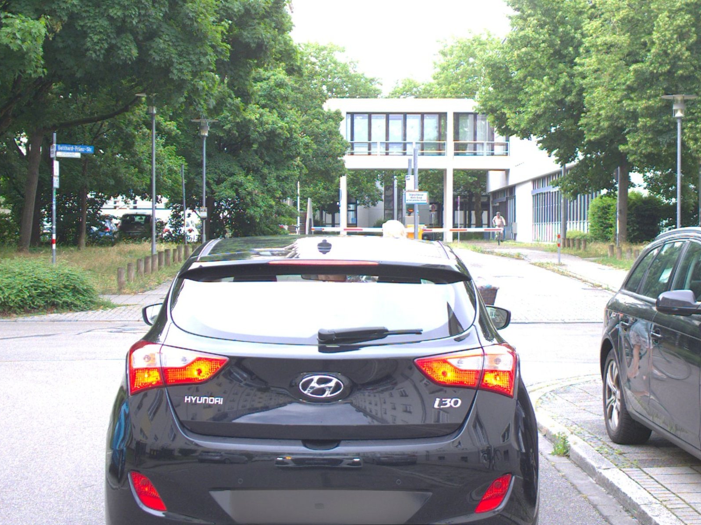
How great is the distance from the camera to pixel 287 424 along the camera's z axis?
18.6 ft

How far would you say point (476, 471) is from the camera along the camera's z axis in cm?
575

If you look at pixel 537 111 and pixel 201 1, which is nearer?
pixel 201 1

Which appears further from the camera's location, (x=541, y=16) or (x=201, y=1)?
(x=541, y=16)

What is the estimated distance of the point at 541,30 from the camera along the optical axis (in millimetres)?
49105

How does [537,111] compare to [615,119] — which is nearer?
[615,119]

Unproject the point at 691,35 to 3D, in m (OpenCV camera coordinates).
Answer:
(9.65, -6.39, 42.56)

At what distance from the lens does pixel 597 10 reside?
4665 centimetres

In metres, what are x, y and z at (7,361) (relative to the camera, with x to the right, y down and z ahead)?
(-3.88, 1.11, 16.95)

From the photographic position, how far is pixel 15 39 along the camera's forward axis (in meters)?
27.5

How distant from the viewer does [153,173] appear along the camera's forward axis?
53957mm

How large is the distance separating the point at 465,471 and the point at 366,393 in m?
0.49

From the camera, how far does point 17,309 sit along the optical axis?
2540cm

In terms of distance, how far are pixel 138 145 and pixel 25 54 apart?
1971cm

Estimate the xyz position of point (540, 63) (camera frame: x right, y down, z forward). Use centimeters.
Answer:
(638, -662, 5029)

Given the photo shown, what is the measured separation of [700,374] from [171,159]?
144 ft

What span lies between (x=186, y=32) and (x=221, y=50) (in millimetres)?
834

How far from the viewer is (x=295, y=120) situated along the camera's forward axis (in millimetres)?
59079

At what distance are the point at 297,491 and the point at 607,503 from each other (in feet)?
10.9

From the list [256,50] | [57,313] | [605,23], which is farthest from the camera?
[605,23]

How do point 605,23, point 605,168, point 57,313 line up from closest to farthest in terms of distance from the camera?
point 57,313
point 605,23
point 605,168

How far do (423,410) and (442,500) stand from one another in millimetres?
341

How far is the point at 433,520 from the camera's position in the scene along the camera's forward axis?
573 cm
